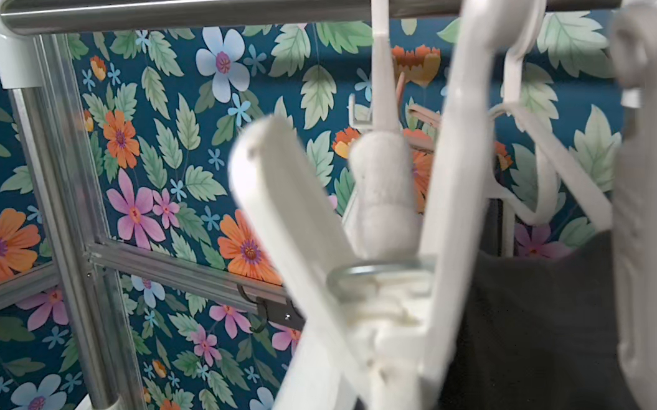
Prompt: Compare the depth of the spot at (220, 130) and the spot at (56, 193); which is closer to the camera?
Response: spot at (56, 193)

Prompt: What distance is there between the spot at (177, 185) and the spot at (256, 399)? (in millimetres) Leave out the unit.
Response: 332

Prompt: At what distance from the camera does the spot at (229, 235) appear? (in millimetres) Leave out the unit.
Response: 619

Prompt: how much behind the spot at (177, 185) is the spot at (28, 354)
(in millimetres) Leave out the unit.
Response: 120

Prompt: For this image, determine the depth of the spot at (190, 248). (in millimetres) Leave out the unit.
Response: 677

